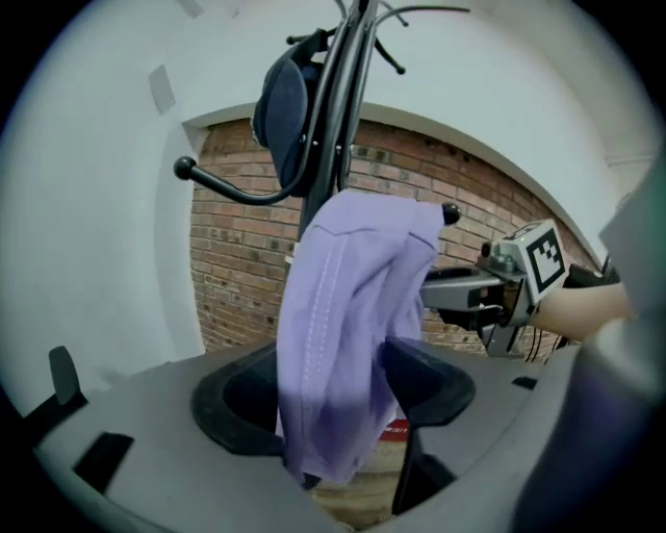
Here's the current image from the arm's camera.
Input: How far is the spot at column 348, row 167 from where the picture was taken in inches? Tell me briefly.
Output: 5.9 inches or so.
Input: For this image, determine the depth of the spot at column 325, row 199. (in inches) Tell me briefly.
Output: Roughly 6.2 inches from the viewpoint.
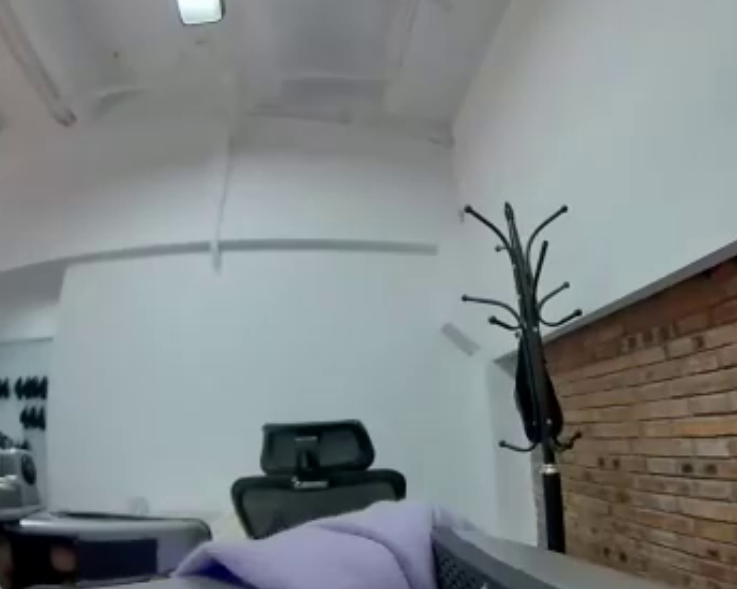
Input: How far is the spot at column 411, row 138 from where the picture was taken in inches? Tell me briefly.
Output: 91.4 inches or so.
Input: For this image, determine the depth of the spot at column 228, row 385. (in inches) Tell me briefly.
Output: Roughly 61.5 inches from the viewpoint.
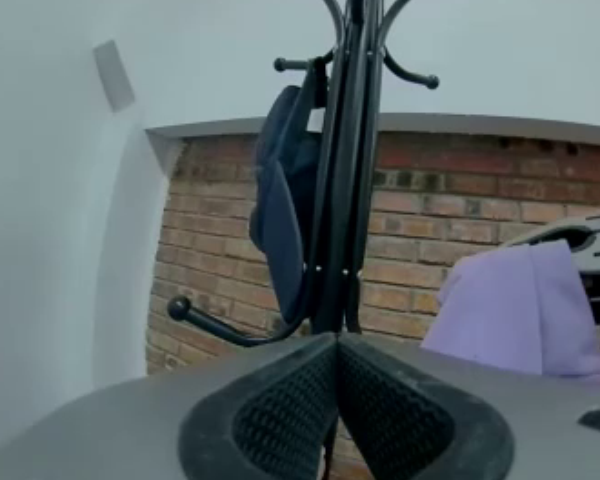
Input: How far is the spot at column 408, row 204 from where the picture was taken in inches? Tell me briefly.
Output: 24.8 inches or so.
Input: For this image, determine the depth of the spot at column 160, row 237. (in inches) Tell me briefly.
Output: Roughly 36.9 inches from the viewpoint.
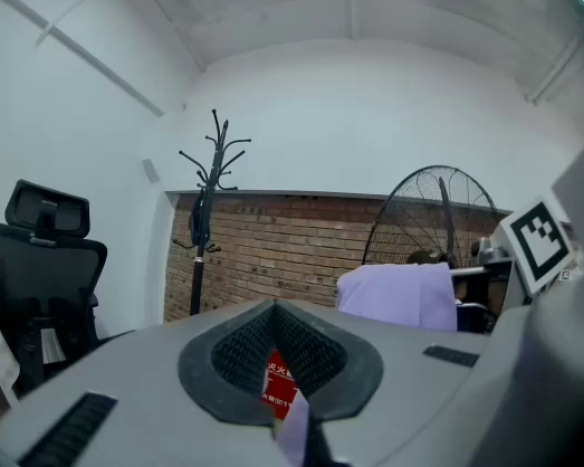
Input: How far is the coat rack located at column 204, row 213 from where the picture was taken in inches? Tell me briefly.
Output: 28.9 inches or so.
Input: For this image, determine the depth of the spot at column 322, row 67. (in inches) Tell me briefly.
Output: Roughly 40.6 inches from the viewpoint.
